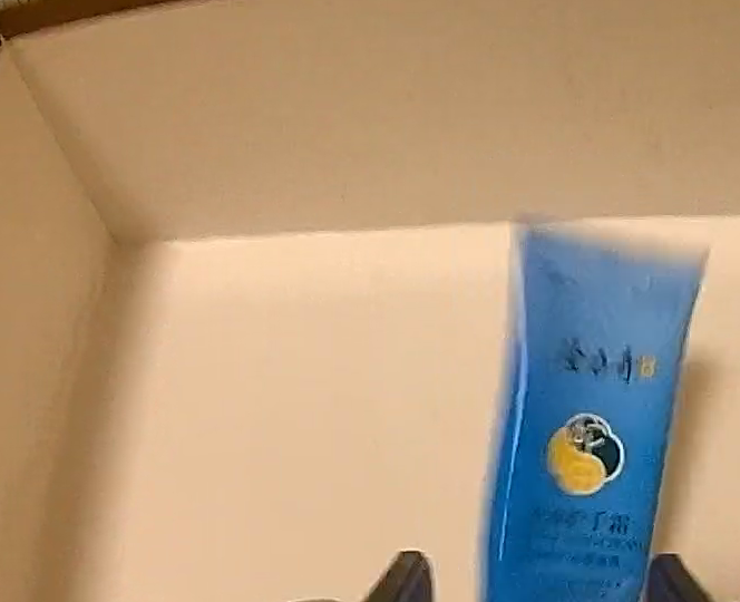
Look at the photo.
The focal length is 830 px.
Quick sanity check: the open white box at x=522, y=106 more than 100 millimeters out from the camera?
Yep
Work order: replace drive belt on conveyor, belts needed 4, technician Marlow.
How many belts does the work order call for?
4 belts
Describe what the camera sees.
A blue tube with Chinese writing and a round emblem is in a pale, box-like space with plain walls. Dark gripper tips show at the bottom edge, on either side of the tube. The picture is a little blurry and has a warm tint.
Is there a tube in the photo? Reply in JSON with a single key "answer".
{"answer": "yes"}
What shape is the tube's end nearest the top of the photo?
Flat and wide
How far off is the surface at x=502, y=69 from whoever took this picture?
237 millimeters from the camera.
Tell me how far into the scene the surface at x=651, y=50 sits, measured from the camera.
223 millimeters from the camera.
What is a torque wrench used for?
It is used to tighten a bolt or nut to a set amount of torque.
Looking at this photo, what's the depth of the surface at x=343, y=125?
I'd estimate 261 millimeters.
